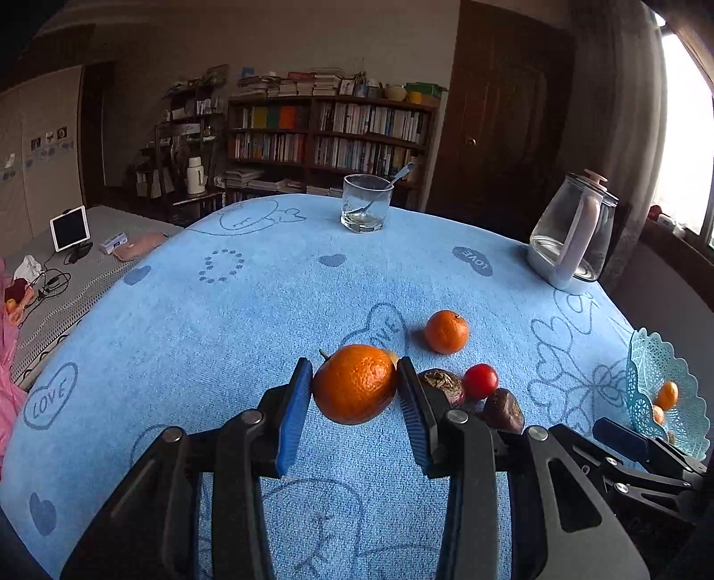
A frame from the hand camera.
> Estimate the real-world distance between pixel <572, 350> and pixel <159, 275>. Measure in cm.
47.7 cm
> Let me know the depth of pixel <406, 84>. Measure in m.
1.349 m
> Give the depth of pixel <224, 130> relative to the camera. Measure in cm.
189.6 cm
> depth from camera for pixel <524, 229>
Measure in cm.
163.7 cm
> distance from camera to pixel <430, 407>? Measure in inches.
3.2 in
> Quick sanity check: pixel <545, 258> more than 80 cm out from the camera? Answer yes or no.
no
